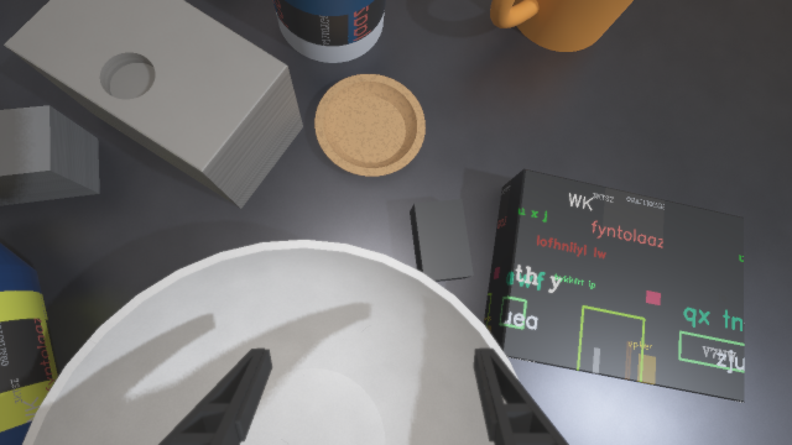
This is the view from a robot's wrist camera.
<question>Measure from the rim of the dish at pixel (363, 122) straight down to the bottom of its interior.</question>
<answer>0.7 centimeters</answer>
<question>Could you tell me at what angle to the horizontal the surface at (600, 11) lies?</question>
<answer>90°</answer>
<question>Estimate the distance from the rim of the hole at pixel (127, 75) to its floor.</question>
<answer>0.7 centimeters</answer>
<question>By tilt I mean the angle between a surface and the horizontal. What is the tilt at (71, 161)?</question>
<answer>90°</answer>
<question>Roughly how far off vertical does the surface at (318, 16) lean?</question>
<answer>0°</answer>
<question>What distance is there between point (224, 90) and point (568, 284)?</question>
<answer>16.7 centimeters</answer>
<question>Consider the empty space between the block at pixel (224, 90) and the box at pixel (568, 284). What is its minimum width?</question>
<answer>11.2 centimeters</answer>
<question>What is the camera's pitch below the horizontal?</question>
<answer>76°</answer>
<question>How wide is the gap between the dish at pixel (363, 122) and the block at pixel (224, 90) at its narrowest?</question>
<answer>0.7 centimeters</answer>
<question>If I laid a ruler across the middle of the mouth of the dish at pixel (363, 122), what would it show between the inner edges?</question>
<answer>4.9 centimeters</answer>
